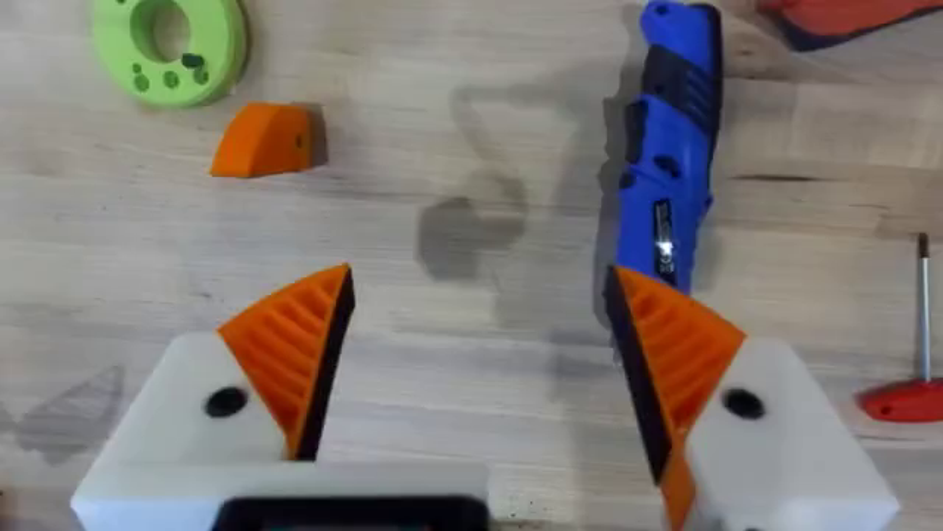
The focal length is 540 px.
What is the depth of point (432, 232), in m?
0.360
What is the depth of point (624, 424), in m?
0.383
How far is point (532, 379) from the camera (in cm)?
37.9
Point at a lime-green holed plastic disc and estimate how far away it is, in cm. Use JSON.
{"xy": [168, 83], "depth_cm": 33.1}
